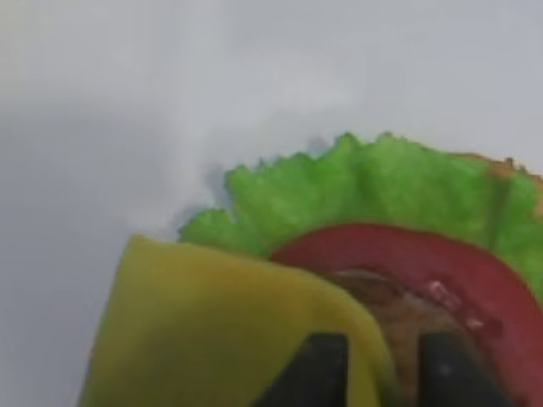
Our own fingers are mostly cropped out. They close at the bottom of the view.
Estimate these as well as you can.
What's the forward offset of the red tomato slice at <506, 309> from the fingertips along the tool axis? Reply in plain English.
The forward distance from the fingertips along the tool axis to the red tomato slice at <506, 309> is 44 millimeters.

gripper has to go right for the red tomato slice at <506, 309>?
Yep.

